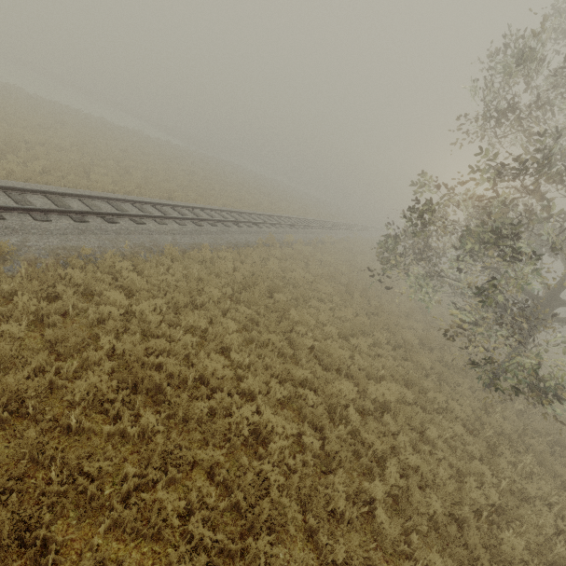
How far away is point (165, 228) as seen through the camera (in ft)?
40.2

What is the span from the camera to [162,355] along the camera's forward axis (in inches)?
264

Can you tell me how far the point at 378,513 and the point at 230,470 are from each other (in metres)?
2.81

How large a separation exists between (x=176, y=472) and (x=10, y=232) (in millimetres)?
7624

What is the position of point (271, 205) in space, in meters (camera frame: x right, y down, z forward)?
(-1.19, -8.09, 31.02)

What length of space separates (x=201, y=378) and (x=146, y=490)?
2.47 m

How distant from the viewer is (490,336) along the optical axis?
945 centimetres

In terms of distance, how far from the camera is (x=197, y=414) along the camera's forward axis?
5.79 m

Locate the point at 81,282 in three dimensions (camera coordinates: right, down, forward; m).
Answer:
(-5.07, -0.03, 7.45)

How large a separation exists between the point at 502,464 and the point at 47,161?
21.5 metres

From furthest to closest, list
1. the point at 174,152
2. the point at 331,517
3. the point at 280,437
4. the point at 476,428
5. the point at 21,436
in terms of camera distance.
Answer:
the point at 174,152, the point at 476,428, the point at 280,437, the point at 331,517, the point at 21,436

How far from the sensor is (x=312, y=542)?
4.96 m

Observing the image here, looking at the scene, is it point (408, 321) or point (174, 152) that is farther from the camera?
point (174, 152)

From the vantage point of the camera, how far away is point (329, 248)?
78.5 ft

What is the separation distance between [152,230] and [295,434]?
9.15 m

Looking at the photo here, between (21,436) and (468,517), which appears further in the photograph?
(468,517)

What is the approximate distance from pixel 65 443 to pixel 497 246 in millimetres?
10356

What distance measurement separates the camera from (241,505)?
4.75 m

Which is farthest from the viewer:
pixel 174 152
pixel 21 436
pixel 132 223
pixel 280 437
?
pixel 174 152

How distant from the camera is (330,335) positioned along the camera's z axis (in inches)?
429

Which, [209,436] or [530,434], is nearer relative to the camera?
[209,436]
